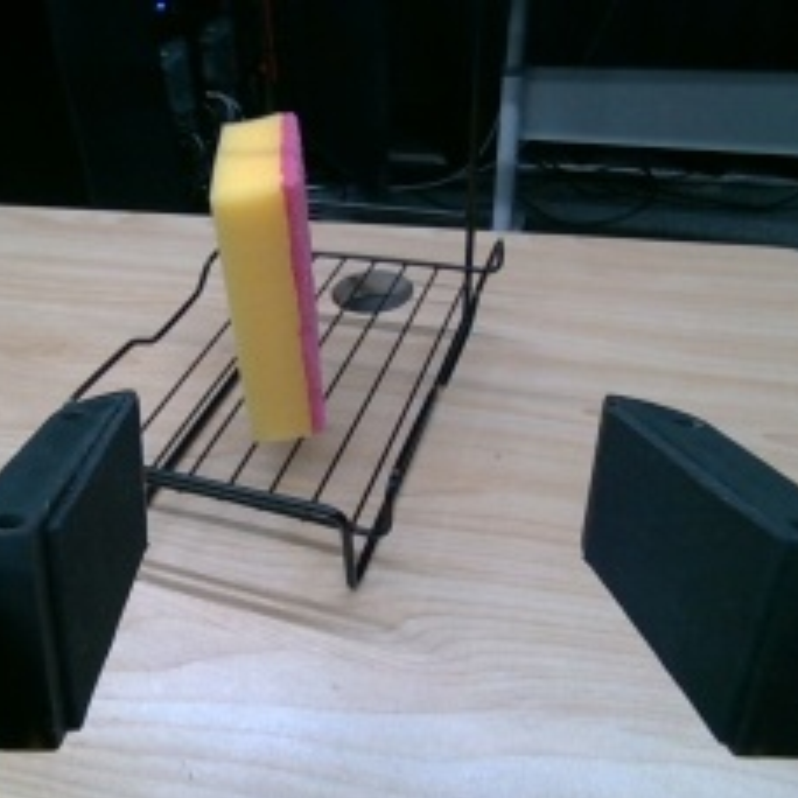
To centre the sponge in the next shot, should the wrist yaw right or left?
left
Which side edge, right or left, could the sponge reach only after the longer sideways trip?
right
